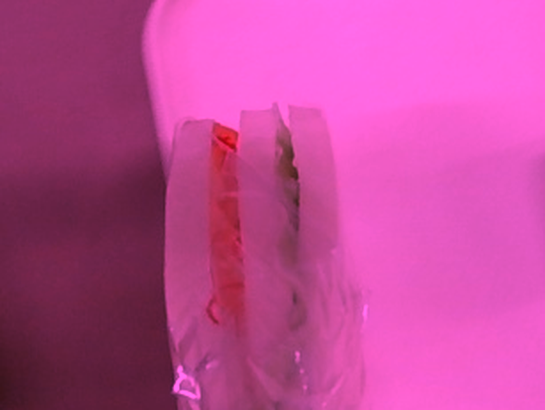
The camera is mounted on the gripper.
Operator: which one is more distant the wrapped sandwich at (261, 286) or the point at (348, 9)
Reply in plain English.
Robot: The point at (348, 9) sits farther back.
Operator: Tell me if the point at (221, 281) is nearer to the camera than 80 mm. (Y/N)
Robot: N
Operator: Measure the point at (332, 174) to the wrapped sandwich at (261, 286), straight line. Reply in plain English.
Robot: I get 38 mm.
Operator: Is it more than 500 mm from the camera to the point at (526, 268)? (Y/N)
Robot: N
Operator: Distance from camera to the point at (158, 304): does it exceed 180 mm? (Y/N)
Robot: Y
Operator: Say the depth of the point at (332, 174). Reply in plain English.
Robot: The point at (332, 174) sits about 180 mm away.
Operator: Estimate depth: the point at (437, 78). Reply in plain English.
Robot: Approximately 292 mm.
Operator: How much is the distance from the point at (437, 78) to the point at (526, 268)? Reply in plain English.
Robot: Looks like 98 mm.
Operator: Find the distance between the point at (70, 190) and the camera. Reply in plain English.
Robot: Roughly 319 mm from the viewpoint.
